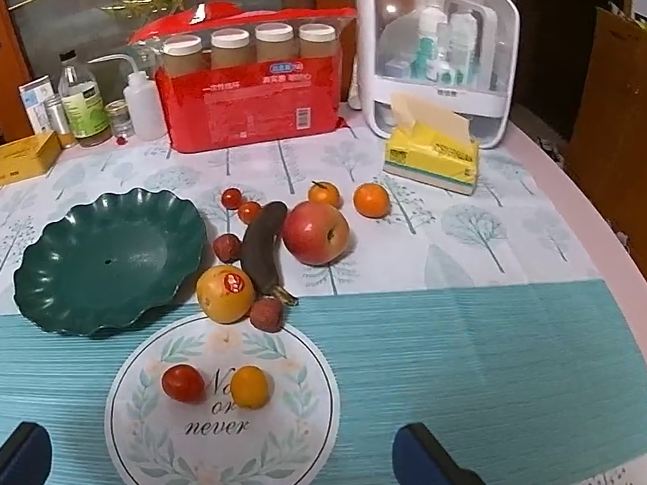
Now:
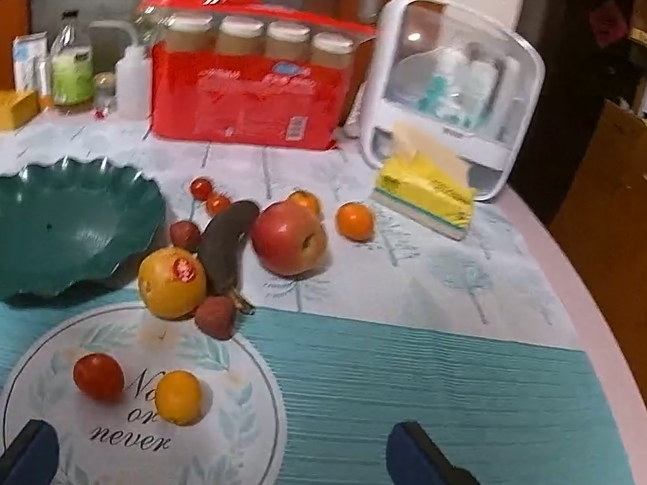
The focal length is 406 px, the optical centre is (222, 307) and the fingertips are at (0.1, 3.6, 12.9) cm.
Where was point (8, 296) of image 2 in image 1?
[91, 332]
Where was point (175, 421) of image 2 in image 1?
[249, 407]
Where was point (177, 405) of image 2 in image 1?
[249, 393]
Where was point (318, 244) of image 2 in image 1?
[341, 233]
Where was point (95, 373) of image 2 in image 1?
[179, 381]
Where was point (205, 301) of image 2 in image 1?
[256, 304]
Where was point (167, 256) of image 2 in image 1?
[217, 274]
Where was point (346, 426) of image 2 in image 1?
[388, 386]
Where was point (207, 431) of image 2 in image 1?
[276, 409]
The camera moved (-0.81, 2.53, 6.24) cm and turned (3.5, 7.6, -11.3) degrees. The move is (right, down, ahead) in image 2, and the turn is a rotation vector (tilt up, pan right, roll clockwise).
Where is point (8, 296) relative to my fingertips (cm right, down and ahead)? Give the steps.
Match in image 1: (91, 332)
Lens distortion: large, but it mostly cancels out here
With the camera's turn undone = (91, 332) rotated by (-3.5, -7.6, 11.3) degrees = (23, 326)
Parallax in y = 326 - 296 = 30 px
Pixels from centre = 326 - 307 = 19 px
Depth = (focal length * move down - pixels from centre * move ahead) / parallax = (406 * 2.53 - 19 * 6.24) / 30 = (1027.18 - 118.56) / 30 = 908.62 / 30 = 30.3 cm
Right of the camera: about -17.8 cm
Down from the camera: about -0.9 cm
From the fingertips = (right, down, depth) - fingertips = (-17.8, -0.9, 30.3) - (0.1, 3.6, 12.9) = (-17.9, -4.5, 17.4) cm
Is that point where the fingertips would close? no
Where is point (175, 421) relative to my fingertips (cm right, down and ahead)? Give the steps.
Match in image 1: (249, 407)
Lens distortion: too large to triangulate
Estimated depth: about 25.1 cm
Right of the camera: about -3.1 cm
Down from the camera: about 7.3 cm
From the fingertips = (right, down, depth) - fingertips = (-3.1, 7.3, 25.1) - (0.1, 3.6, 12.9) = (-3.2, 3.7, 12.2) cm
Is that point where the fingertips would close? no
